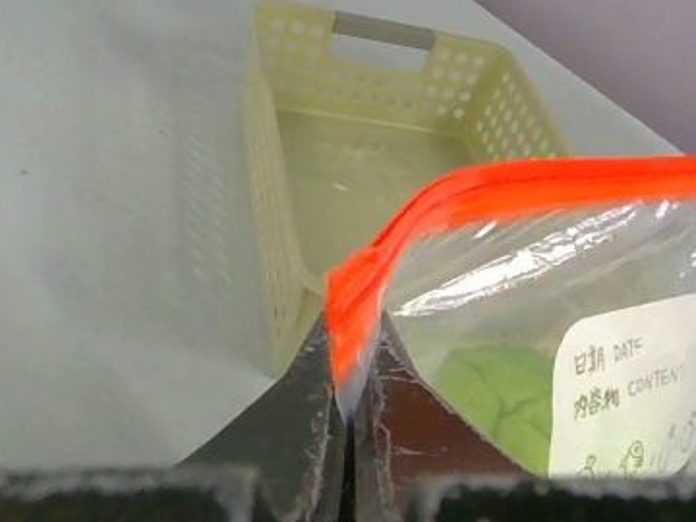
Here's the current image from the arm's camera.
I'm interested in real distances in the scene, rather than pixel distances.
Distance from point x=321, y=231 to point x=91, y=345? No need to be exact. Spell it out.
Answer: seventeen centimetres
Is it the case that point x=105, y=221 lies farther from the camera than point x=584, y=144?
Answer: no
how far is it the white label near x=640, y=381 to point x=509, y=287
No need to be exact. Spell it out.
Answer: six centimetres
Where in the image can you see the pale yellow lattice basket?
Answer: x=389, y=130
